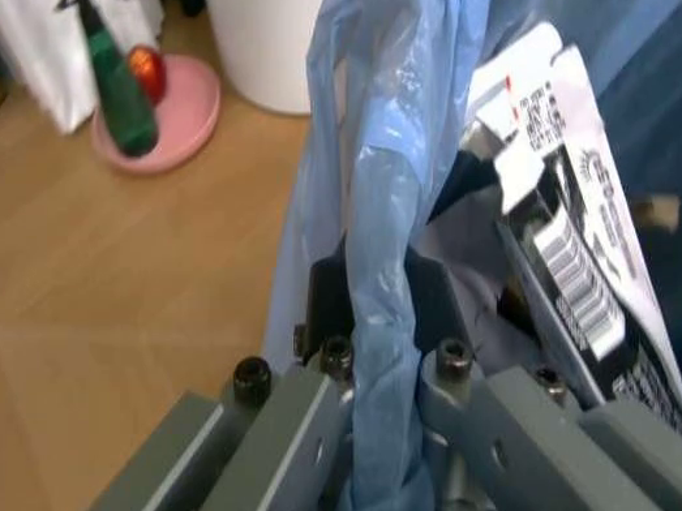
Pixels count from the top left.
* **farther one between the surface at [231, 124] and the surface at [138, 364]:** the surface at [231, 124]
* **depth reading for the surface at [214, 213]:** 61 cm
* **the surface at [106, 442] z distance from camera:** 46 cm
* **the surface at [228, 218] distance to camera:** 61 cm
